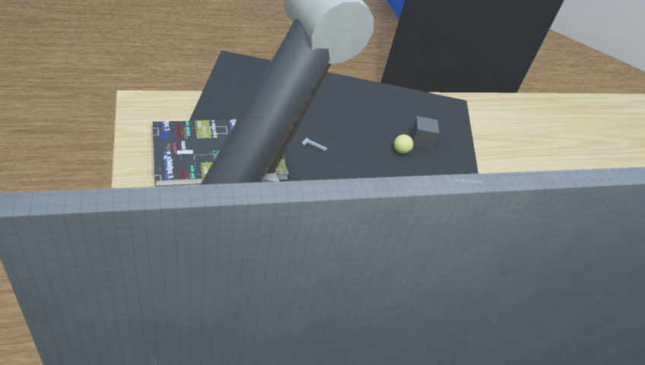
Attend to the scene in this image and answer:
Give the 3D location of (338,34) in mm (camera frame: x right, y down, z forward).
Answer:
(19, -181, 659)

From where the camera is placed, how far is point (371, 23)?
26.33 inches

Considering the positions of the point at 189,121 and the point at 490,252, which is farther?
the point at 189,121

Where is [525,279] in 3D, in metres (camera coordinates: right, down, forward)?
(0.200, 0.095, 0.529)

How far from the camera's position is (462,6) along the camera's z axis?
204.4 cm

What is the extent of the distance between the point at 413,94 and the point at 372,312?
2.900 feet

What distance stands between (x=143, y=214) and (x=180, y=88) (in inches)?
93.23

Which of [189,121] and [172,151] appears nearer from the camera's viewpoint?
[172,151]

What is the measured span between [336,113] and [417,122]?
181mm

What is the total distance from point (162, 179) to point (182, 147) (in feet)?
0.300

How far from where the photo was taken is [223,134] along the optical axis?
1.064 meters

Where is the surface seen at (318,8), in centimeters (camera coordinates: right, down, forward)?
(-0.5, -20.6, 63.9)

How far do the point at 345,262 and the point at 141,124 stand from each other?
755 millimetres

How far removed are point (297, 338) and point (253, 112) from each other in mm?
286

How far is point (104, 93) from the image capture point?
247.5 cm

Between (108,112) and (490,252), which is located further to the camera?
(108,112)

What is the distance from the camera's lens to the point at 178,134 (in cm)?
104.1

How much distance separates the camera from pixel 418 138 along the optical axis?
45.20 inches

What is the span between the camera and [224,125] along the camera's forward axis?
42.65 inches

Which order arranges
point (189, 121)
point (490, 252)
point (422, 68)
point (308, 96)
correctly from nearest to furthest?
1. point (490, 252)
2. point (308, 96)
3. point (189, 121)
4. point (422, 68)

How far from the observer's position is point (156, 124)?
1051 mm

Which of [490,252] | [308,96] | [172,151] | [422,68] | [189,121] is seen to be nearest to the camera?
[490,252]

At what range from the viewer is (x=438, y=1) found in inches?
83.68
